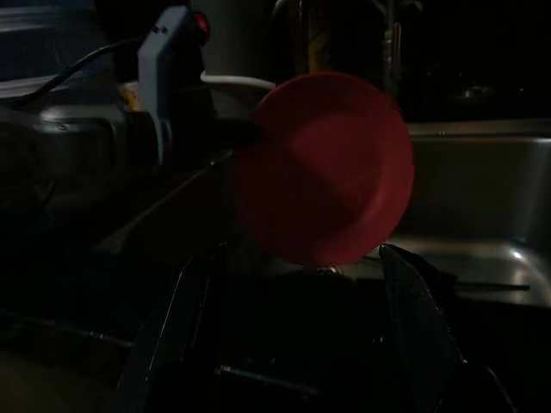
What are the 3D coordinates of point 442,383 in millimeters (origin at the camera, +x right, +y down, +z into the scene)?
(34, 37, 70)

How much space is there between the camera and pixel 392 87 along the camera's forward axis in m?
0.53

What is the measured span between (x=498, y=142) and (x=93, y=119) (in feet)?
1.56

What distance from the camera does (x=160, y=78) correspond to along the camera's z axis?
253mm

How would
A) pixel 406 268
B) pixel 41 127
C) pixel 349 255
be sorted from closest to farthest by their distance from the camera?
pixel 406 268, pixel 41 127, pixel 349 255

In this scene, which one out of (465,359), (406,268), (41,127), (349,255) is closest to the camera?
(465,359)

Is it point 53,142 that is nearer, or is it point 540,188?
point 53,142

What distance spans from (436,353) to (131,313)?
175mm

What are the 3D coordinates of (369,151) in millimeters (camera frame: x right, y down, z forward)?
(105, -53, 384)

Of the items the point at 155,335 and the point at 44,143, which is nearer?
the point at 155,335

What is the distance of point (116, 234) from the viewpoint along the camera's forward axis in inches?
14.40

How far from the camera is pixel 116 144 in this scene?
24.6 cm

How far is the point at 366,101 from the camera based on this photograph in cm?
36.4

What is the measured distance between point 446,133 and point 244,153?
0.30 m

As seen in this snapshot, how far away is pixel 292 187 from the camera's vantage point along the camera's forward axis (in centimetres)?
39.0

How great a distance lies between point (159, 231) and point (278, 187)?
0.503ft

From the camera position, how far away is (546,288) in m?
0.44

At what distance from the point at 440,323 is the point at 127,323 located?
0.17 meters

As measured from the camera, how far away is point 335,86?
356 mm

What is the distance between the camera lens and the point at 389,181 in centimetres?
38.5

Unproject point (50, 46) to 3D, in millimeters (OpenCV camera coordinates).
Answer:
(-389, -267, 606)

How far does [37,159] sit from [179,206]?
0.23m

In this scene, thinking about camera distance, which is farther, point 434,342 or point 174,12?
point 174,12
